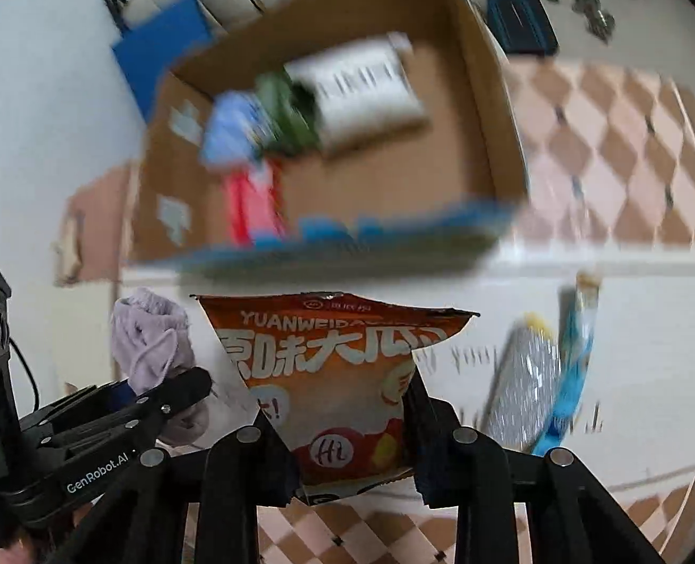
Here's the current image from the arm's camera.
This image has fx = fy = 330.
Operator: Say which is more distant from the camera: the point at (238, 413) or the point at (343, 447).
Robot: point at (238, 413)
Operator: Range to the point at (397, 455), in inches?
Robot: 3.4
Operator: Taking 8 in as the threshold, is the orange snack bag seen at (332, 380) beyond it from the camera?
Robot: Nope
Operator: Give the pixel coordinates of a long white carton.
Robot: No long white carton in view
